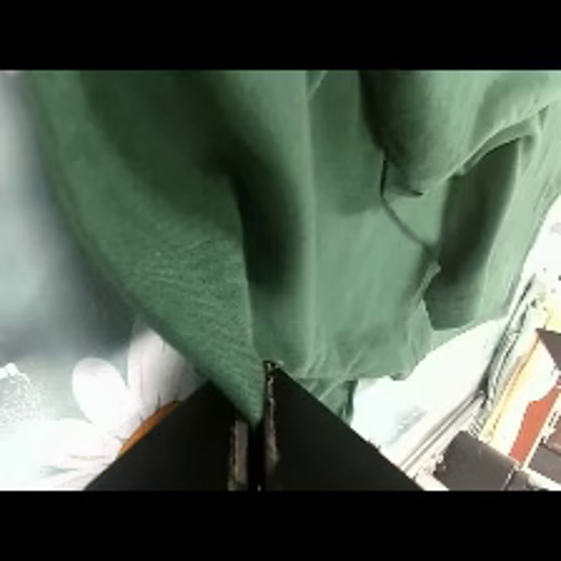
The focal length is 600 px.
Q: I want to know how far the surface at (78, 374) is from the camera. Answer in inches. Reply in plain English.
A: The surface at (78, 374) has a depth from the camera of 6.3 in.
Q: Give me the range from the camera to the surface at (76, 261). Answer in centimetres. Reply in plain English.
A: The depth of the surface at (76, 261) is 14.3 cm.
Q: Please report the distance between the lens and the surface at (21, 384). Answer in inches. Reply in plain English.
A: The estimated depth of the surface at (21, 384) from the camera is 5.7 in.
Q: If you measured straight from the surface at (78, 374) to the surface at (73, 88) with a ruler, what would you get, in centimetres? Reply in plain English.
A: In the real scene, the surface at (78, 374) and the surface at (73, 88) are separated by 7.4 cm, point to point.
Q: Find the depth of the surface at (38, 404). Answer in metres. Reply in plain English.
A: The distance between the lens and the surface at (38, 404) is 0.152 m.
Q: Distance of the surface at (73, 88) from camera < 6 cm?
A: No
